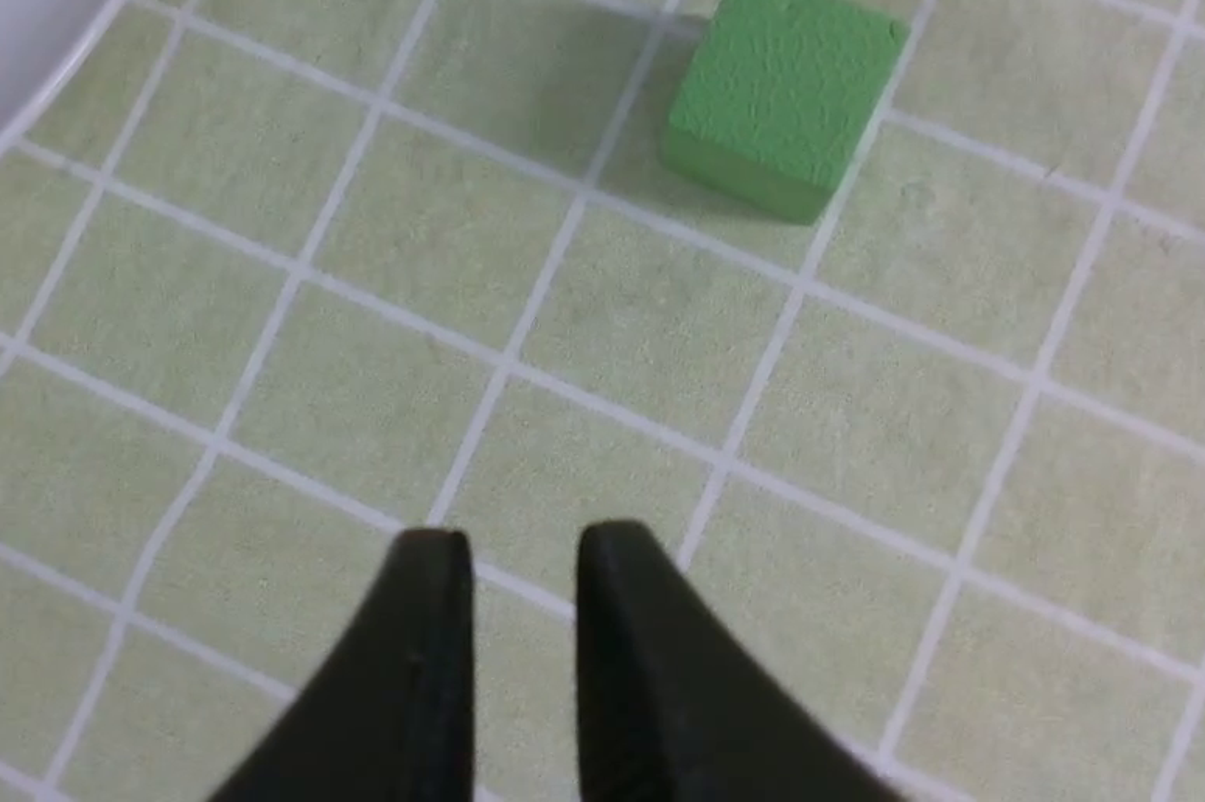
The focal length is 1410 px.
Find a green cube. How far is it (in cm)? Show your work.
Position in the image: (785, 90)
Edge pixels: (693, 54), (866, 132)
Span in the image = √((866 - 693)² + (132 - 54)²) = 190 px
True span ≈ 3.5 cm
Distance from the camera = focal length × true span / span in the image = 1410 × 3.5 / 190 = 26.0 cm
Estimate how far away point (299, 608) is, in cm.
29.5
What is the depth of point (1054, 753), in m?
0.275
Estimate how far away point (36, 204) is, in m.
0.316
